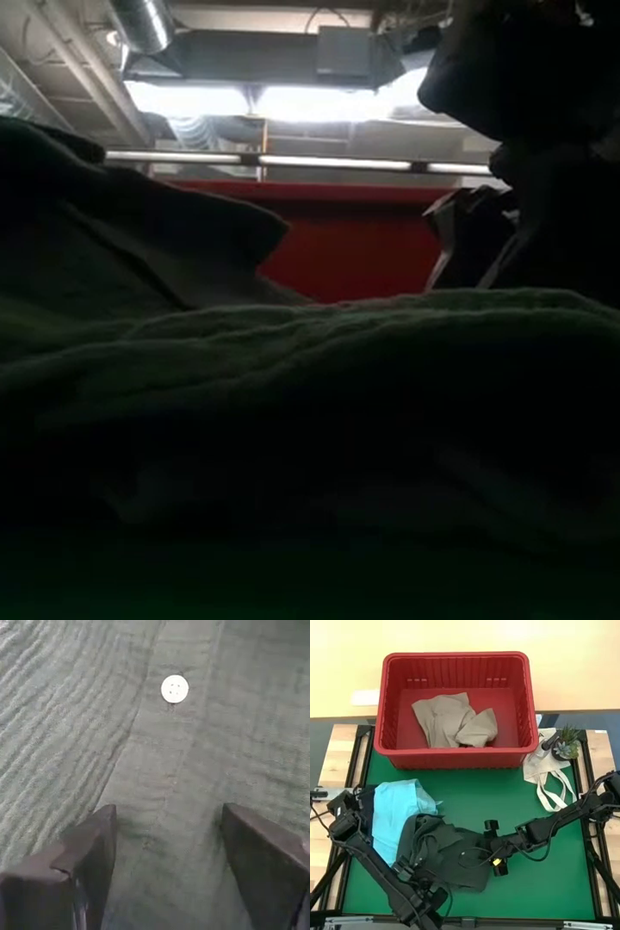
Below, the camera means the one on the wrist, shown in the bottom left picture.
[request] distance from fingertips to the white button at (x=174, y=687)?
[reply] 0.06 m
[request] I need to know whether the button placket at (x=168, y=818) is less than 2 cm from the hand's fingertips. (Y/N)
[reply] Y
